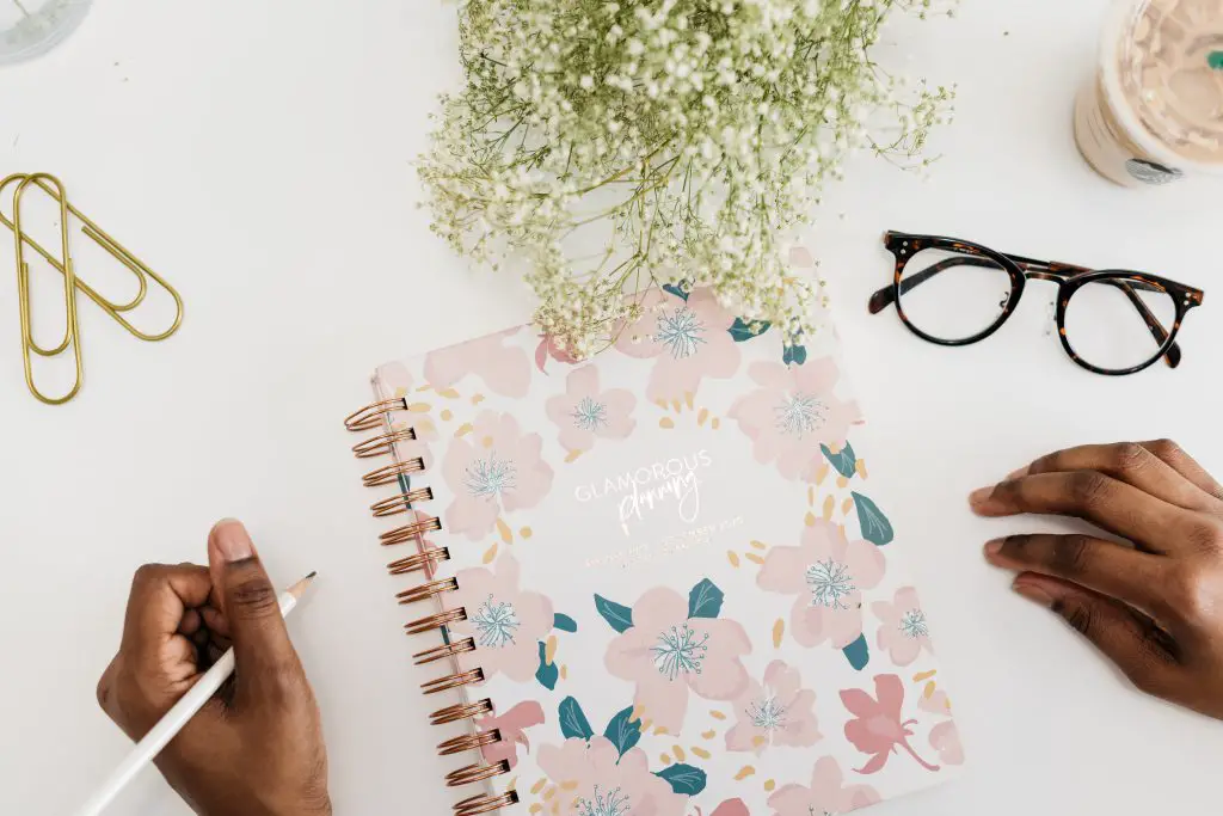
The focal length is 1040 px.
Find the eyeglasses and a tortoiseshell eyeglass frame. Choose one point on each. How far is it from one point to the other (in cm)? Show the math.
Eyeglasses: pixel (997, 286), depth ≈ 45.8 cm
Tortoiseshell eyeglass frame: pixel (1040, 272), depth ≈ 45.4 cm
Gap in the image plane ≈ 1.8 cm
Depth gap = 45.8 − 45.4 = 0.4 cm
Straight-line distance = √(gap in the image plane² + depth gap²) = √(1.8² + 0.4²) = 1.8 cm
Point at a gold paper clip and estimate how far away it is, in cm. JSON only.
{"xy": [24, 290], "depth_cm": 45.2}
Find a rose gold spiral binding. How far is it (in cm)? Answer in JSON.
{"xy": [424, 593], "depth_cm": 43.4}
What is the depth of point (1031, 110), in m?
0.46
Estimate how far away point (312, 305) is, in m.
0.46
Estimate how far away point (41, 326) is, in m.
0.46
